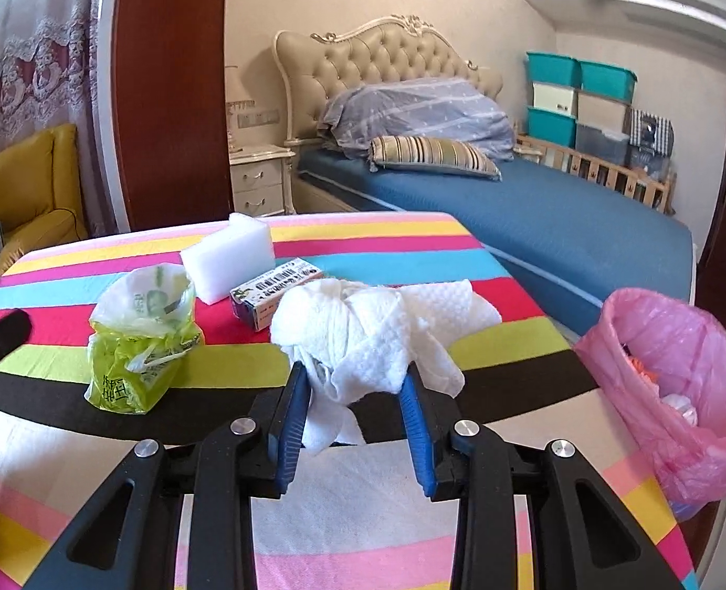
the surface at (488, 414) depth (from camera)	0.180 m
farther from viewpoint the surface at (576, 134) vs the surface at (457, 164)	The surface at (576, 134)
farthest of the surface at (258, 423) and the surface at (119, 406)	The surface at (119, 406)
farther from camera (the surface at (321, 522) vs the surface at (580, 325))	The surface at (580, 325)
